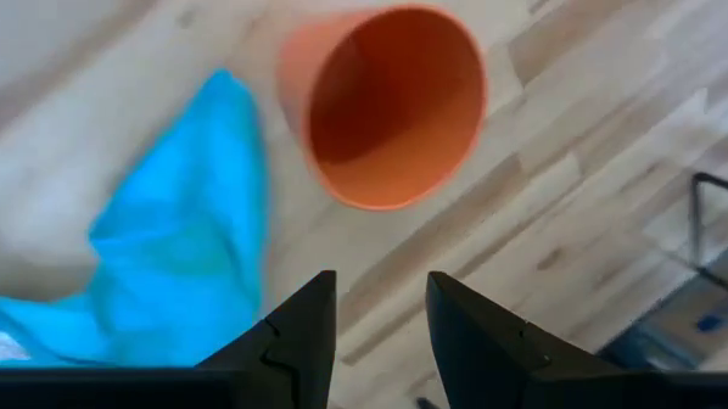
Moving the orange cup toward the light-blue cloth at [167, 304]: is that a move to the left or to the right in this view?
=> left
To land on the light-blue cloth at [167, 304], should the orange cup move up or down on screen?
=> down
